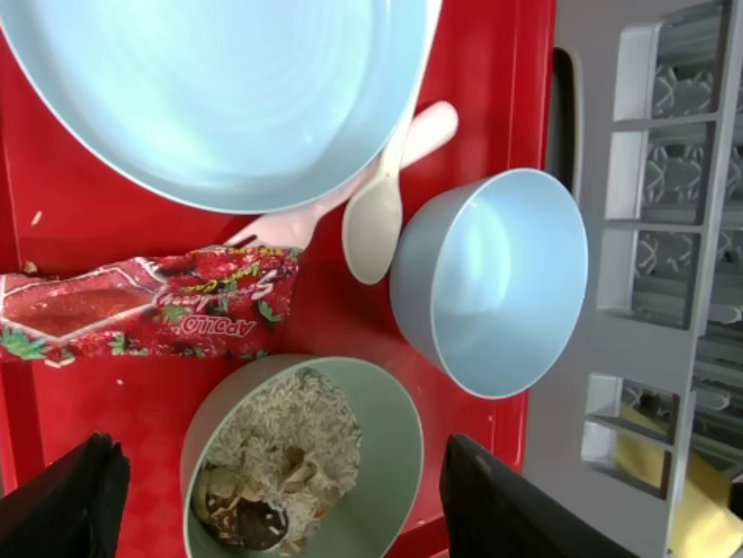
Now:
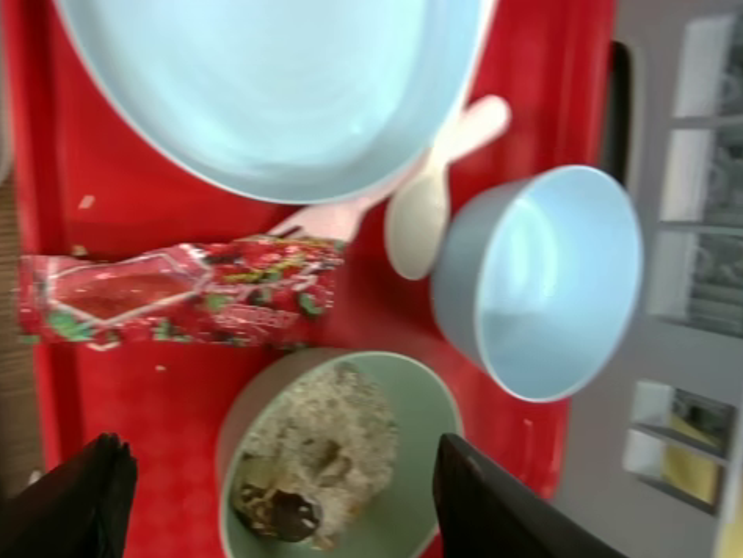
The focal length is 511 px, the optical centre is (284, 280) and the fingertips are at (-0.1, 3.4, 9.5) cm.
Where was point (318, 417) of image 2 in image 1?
[281, 424]
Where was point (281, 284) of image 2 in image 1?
[239, 293]
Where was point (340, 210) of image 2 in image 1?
[296, 219]
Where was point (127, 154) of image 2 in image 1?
[77, 169]
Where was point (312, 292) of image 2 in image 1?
[271, 300]
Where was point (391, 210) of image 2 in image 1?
[346, 217]
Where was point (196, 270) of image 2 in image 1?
[151, 283]
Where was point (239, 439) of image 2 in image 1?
[200, 450]
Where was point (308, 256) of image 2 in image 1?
[264, 265]
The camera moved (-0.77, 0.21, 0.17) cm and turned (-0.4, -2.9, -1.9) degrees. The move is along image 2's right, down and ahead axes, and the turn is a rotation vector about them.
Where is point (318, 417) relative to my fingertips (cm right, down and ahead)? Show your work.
Match in image 1: (281, 424)
Lens distortion: small, but there's too little parallax to triangulate reliably
Depth by eye ≈ 24.4 cm
Right of the camera = (x - centre x) * depth / focal length = (318 - 284) * 24.4 / 511 = 1.6 cm
Down from the camera = (y - centre y) * depth / focal length = (417 - 280) * 24.4 / 511 = 6.5 cm
From the fingertips = (right, down, depth) - fingertips = (1.6, 6.5, 24.4) - (-0.1, 3.4, 9.5) = (1.7, 3.1, 14.9) cm
Is that point where the fingertips would close? no
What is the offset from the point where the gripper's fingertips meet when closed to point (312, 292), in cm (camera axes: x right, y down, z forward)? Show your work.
Match in image 1: (271, 300)
Lens distortion: small
Without the rotation = (271, 300) rotated by (0.4, 2.9, 1.9) degrees = (296, 296)
Disparity in x = 296 - 312 = -16 px
Pixels from centre = 296 - 284 = 12 px
Depth = (focal length * move right - pixels from centre * move ahead) / disparity = (511 * (-0.77) - 12 * 0.17) / (-16) = (-393.47 - 2.04) / (-16) = -395.51 / (-16) = 24.7 cm
Right of the camera = (x - centre x) * depth / focal length = (312 - 284) * 24.7 / 511 = 1.4 cm
Down from the camera = (y - centre y) * depth / focal length = (292 - 280) * 24.7 / 511 = 0.6 cm
From the fingertips = (right, down, depth) - fingertips = (1.4, 0.6, 24.7) - (-0.1, 3.4, 9.5) = (1.5, -2.8, 15.2) cm
Is that point where the fingertips would close? no
